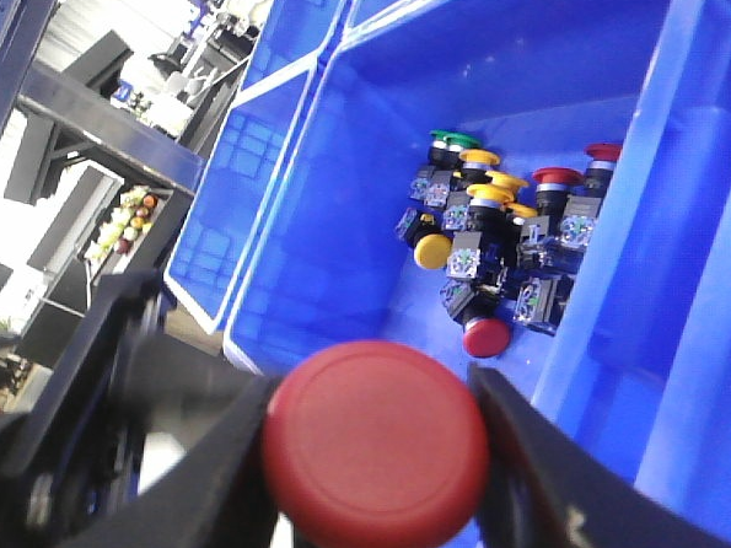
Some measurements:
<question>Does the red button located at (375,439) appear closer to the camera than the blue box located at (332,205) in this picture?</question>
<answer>yes</answer>
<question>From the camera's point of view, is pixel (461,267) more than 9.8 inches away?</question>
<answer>yes</answer>
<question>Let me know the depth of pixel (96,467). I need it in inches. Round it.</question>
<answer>Around 6 inches.</answer>
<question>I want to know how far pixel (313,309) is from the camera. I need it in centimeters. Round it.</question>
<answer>Its depth is about 62 centimeters.</answer>
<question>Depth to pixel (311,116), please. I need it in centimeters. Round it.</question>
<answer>Approximately 59 centimeters.</answer>
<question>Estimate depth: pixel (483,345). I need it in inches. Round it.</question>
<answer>19 inches, roughly.</answer>
